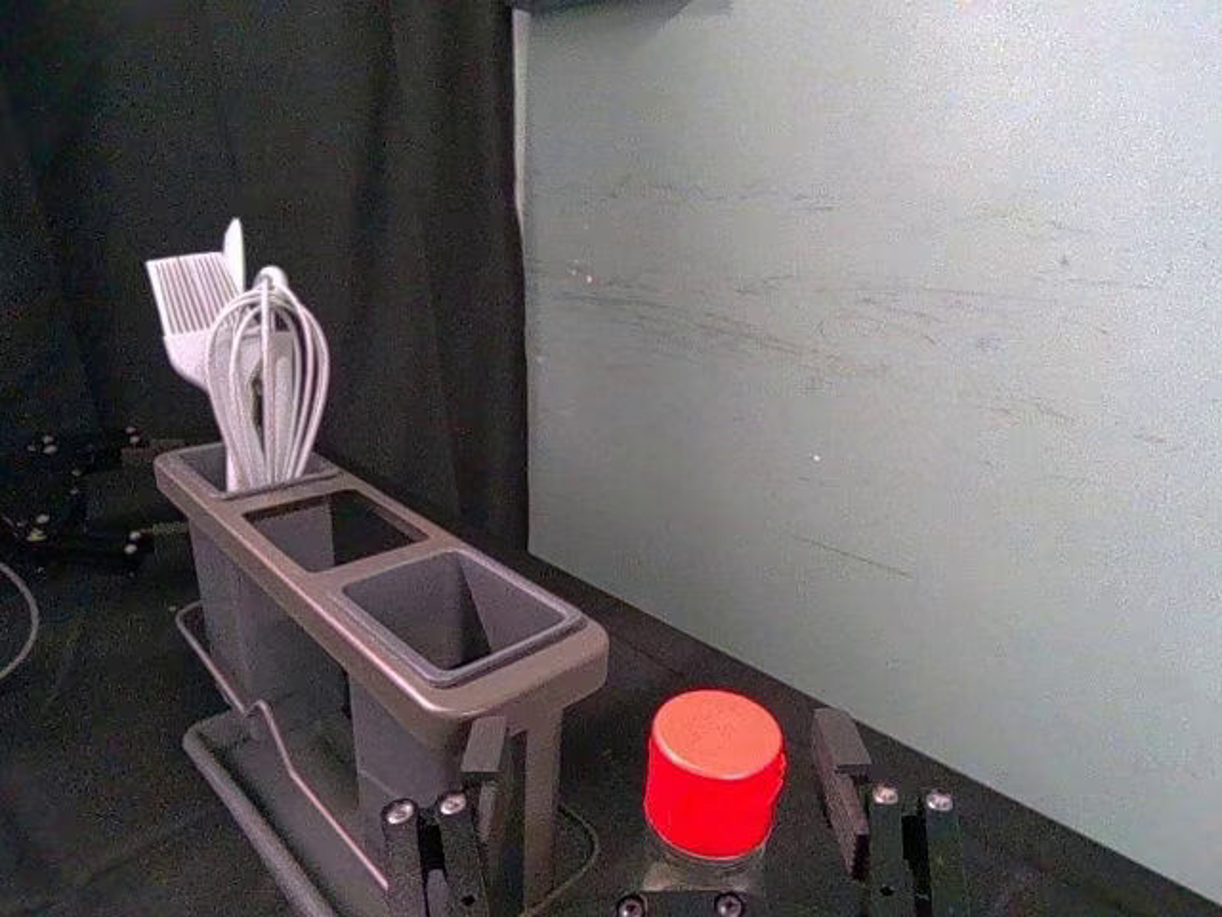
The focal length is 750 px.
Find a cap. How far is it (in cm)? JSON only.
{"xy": [716, 774], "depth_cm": 15.3}
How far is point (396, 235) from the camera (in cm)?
90.3
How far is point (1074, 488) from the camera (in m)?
0.595
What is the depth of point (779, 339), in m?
0.743
